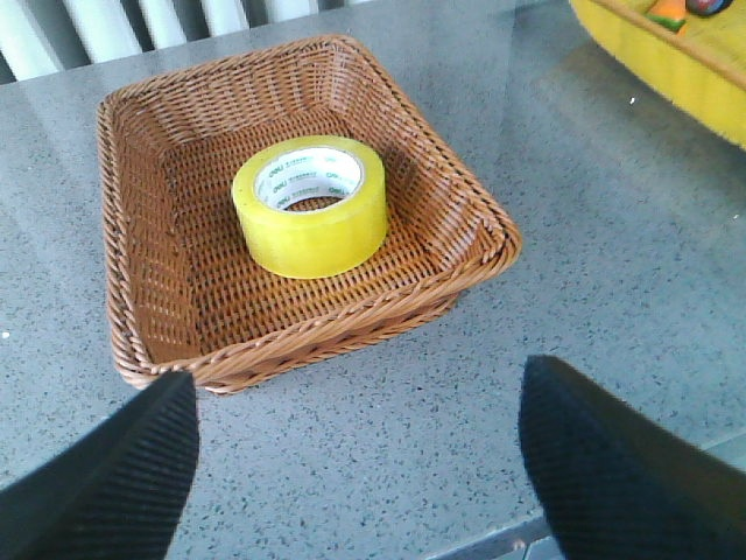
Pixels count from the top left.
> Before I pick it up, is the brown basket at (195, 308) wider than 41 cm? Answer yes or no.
no
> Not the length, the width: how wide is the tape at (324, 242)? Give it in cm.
10.1 cm
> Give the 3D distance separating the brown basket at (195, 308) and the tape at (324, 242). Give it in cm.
10.1 cm
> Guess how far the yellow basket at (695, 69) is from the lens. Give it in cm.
47.5 cm
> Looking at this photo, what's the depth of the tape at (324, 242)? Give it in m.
0.378 m
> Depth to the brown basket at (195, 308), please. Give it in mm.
392 mm
